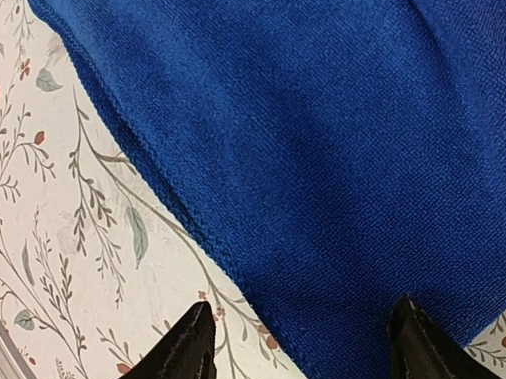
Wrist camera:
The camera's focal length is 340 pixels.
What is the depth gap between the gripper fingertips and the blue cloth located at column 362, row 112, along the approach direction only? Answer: 3.4 centimeters
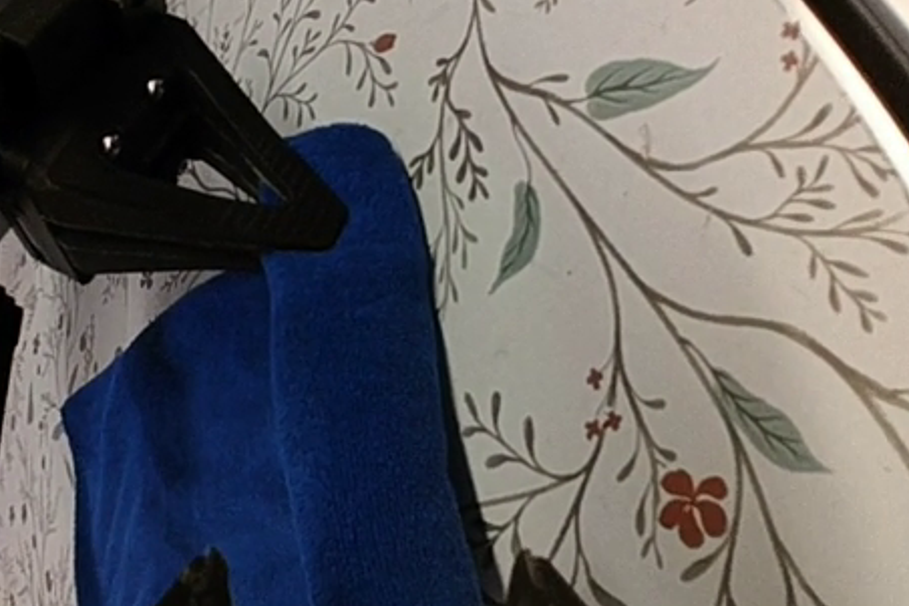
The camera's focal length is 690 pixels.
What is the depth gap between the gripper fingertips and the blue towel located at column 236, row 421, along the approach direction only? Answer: 11.4 centimeters
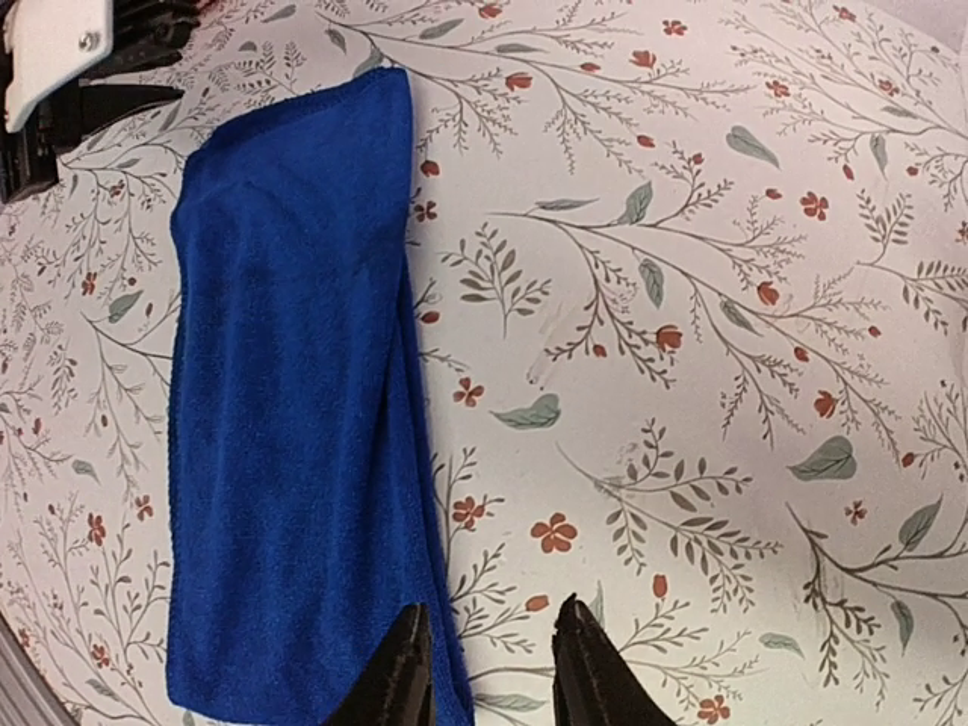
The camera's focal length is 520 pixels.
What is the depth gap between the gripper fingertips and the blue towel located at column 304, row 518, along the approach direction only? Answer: 9.1 centimeters
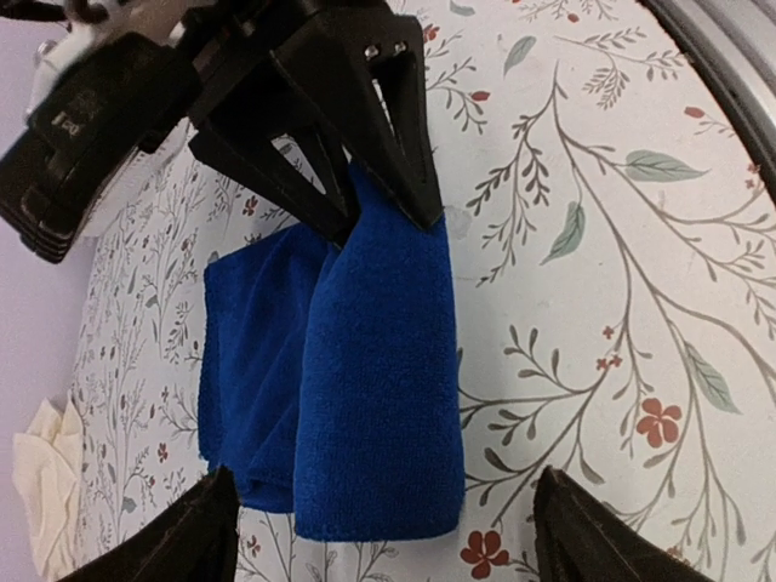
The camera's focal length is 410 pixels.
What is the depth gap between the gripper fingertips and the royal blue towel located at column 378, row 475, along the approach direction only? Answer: 1.4 centimeters
